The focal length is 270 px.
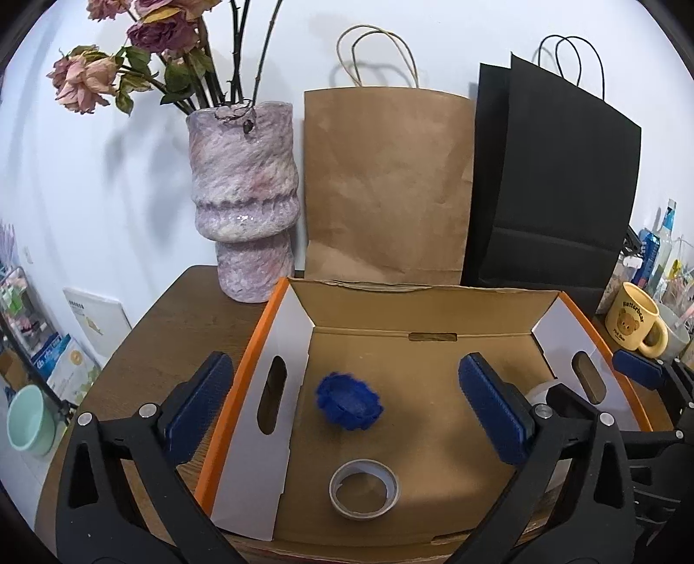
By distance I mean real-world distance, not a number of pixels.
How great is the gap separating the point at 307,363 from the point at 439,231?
0.206 metres

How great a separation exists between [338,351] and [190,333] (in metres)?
0.177

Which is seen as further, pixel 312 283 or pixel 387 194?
pixel 387 194

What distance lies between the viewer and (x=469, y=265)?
30.4cm

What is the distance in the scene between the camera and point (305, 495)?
0.452 ft

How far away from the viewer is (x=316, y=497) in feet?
0.450

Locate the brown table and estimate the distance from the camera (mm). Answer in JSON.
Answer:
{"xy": [174, 330], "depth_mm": 275}

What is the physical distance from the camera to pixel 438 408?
0.675 feet

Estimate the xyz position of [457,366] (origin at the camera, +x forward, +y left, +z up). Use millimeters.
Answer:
(248, -116, -95)

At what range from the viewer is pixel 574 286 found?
0.882 ft

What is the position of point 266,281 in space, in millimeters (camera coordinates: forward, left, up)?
(318, 97, -8)

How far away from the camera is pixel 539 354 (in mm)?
250

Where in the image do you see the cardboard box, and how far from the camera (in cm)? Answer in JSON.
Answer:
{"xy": [417, 300], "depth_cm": 26.2}

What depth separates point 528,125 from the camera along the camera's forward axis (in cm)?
19.3

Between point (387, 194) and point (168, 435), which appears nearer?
point (168, 435)

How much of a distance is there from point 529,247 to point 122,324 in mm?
921

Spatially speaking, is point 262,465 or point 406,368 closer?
point 262,465

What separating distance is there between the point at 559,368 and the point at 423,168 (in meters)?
0.277

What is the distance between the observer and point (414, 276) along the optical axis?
319mm

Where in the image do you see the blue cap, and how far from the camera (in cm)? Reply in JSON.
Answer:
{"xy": [349, 400], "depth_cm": 18.7}
